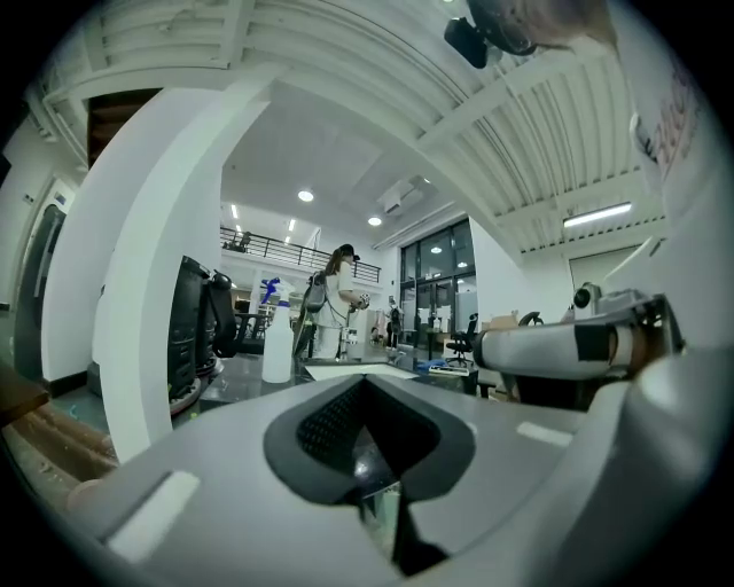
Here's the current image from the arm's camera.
depth of the spray bottle (feet)	1.3
